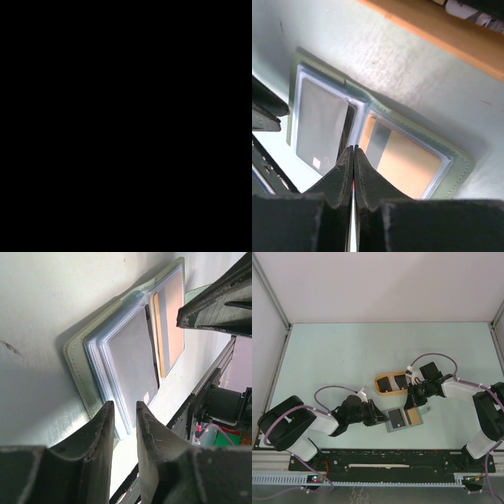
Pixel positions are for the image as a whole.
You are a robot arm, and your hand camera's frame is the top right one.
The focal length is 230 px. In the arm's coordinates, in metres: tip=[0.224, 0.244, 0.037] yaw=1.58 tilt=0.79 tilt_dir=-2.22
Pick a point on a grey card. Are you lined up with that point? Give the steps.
Grey card: at (317, 118)
Spot straight below the gripper: (370, 140)
Offset right in the image ≈ -0.053 m
Offset up in the image ≈ 0.003 m
Image right, in the arm's axes = (cos(yaw), sin(yaw)) = (cos(1.58), sin(1.58)) = (-0.009, 1.000)
Image up, in the arm's axes = (-sin(yaw), cos(yaw)) = (-1.000, -0.009)
Move = offset right × image right + offset up × image up = -0.053 × (-0.009, 1.000) + 0.003 × (-1.000, -0.009) = (-0.003, -0.053) m
Goal = tip + move = (0.224, 0.244) + (-0.003, -0.053) = (0.221, 0.191) m
Distance to move = √((-0.003)² + (-0.053)²) = 0.053 m
Lined up (within 0.02 m)? 0.053 ≥ 0.02, so no
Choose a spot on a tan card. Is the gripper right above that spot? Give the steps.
Tan card: at (407, 160)
Spot straight below the gripper: (370, 140)
Offset right in the image ≈ 0.029 m
Offset up in the image ≈ -0.004 m
Image right, in the arm's axes = (cos(yaw), sin(yaw)) = (cos(1.58), sin(1.58)) = (-0.009, 1.000)
Image up, in the arm's axes = (-sin(yaw), cos(yaw)) = (-1.000, -0.009)
Move = offset right × image right + offset up × image up = 0.029 × (-0.009, 1.000) + (-0.004) × (-1.000, -0.009) = (0.004, 0.029) m
Goal = tip + move = (0.224, 0.244) + (0.004, 0.029) = (0.228, 0.273) m
Distance to move = √(0.004² + 0.029²) = 0.029 m
Lined up (within 0.02 m)? 0.029 ≥ 0.02, so no
